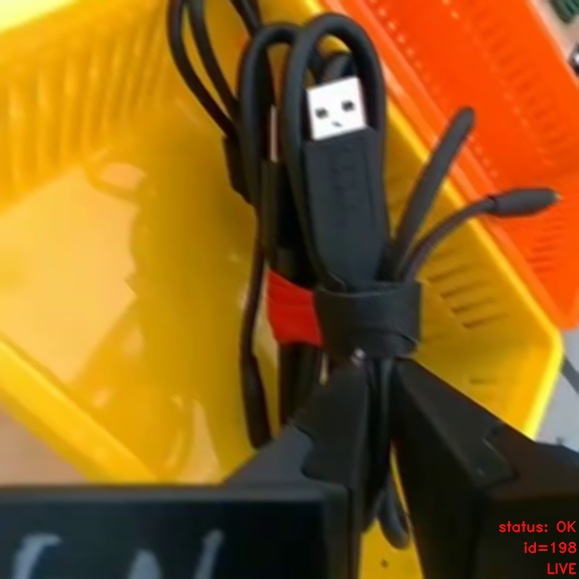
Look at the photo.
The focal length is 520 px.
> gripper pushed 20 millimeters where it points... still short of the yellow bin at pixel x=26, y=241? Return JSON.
{"answer": true}
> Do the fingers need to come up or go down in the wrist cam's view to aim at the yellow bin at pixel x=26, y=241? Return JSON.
{"answer": "up"}
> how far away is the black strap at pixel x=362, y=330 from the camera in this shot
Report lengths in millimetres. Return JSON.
{"answer_mm": 97}
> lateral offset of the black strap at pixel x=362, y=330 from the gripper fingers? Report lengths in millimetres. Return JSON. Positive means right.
{"right_mm": -5}
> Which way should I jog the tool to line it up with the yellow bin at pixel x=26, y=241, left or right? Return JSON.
{"answer": "left"}
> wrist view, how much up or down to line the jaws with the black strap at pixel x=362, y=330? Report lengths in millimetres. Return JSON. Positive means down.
{"down_mm": -16}
